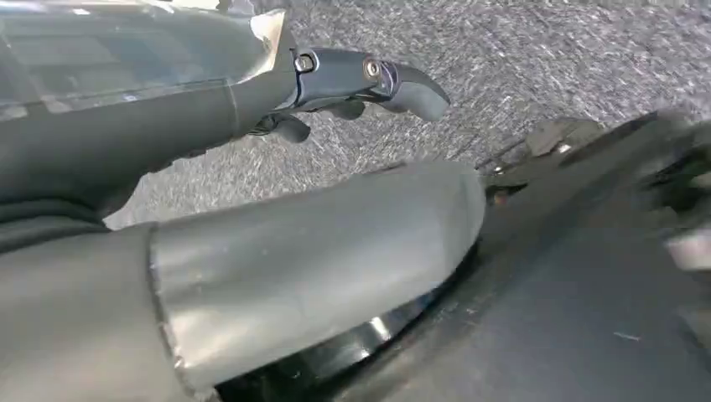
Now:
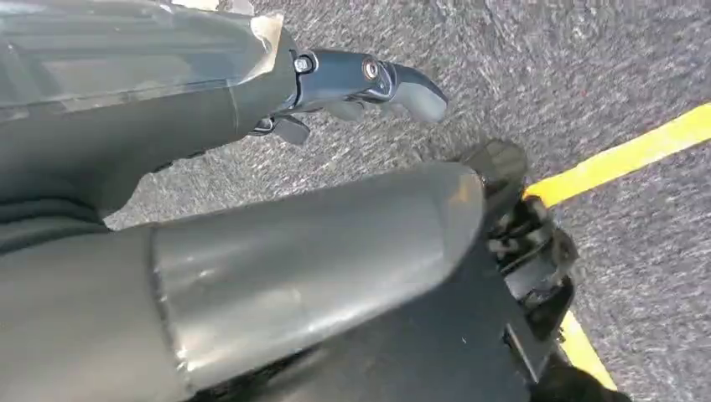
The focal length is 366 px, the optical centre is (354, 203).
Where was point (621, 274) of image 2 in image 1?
out of view
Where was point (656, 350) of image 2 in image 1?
out of view
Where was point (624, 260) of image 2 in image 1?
out of view
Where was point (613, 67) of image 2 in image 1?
out of view
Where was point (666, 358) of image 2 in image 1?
out of view
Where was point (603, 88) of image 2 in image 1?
out of view
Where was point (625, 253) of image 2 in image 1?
out of view
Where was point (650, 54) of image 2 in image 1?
out of view
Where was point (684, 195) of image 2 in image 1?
out of view
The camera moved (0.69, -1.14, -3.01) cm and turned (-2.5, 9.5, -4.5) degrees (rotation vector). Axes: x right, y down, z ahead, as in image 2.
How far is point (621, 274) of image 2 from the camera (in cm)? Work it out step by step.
In image 1: out of view, so can't triangulate
Estimated depth ≈ 37.1 cm
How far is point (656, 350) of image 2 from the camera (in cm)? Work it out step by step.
In image 1: out of view, so can't triangulate
Estimated depth ≈ 36.9 cm
